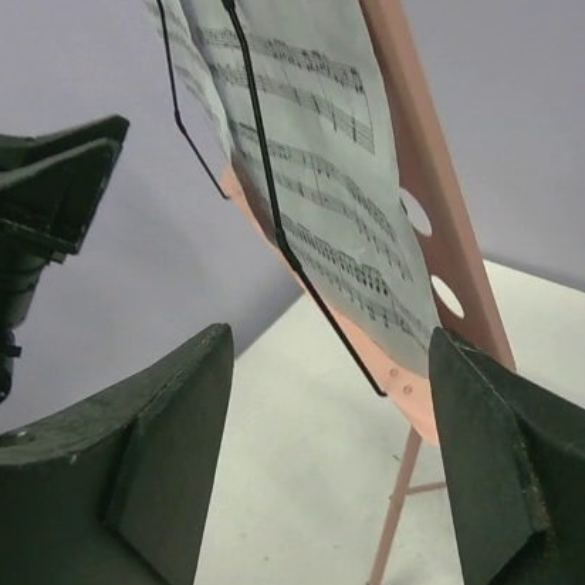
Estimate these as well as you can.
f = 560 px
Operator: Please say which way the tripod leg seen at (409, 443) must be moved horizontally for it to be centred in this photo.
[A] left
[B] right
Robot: A
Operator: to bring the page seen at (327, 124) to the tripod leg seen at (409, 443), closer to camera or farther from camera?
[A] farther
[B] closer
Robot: A
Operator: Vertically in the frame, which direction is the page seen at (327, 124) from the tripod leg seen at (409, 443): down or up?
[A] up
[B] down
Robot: A
